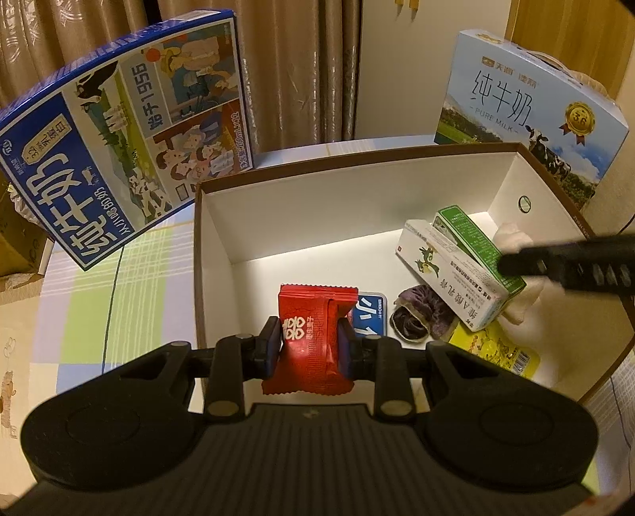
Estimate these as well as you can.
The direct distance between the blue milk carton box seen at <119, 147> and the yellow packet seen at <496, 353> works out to 42 centimetres.
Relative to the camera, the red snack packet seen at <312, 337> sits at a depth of 14 centimetres.
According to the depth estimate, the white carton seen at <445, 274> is 25 centimetres from the camera.
